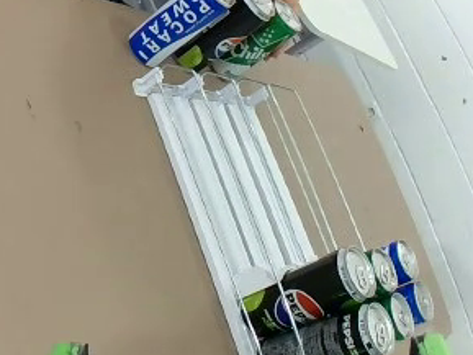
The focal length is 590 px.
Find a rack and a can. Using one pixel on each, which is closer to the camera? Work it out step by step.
Rack: at (239, 136), depth ~ 77.3 cm
Can: at (203, 0), depth ~ 63.8 cm
Comparison: 63.8 < 77.3
Closer to the camera: can
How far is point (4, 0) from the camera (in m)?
0.586
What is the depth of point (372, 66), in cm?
209.8
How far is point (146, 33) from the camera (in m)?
0.685
